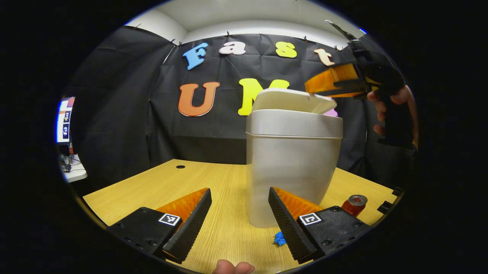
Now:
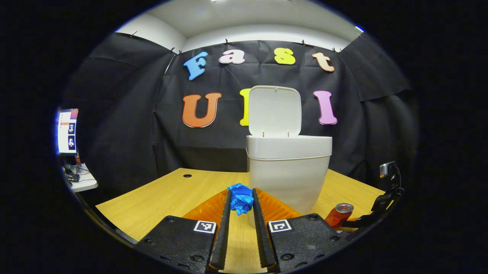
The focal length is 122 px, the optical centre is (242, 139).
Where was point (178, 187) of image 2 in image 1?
[169, 178]
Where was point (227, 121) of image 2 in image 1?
[224, 111]
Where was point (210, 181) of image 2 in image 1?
[204, 173]
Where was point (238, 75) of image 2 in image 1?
[238, 66]
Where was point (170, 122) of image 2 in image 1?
[165, 111]
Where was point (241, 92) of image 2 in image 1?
[241, 81]
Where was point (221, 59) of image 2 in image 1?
[221, 50]
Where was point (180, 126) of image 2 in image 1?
[176, 115]
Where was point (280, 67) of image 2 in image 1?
[281, 59]
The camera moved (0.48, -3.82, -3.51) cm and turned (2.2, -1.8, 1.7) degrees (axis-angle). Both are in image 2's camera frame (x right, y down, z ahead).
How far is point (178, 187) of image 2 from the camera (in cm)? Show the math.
Same point in image 1: (169, 178)
Lens distortion: too large to triangulate
Depth ≈ 44.4 cm
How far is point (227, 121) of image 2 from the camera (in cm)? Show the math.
Same point in image 1: (224, 111)
Lens distortion: too large to triangulate
Depth ≈ 78.7 cm
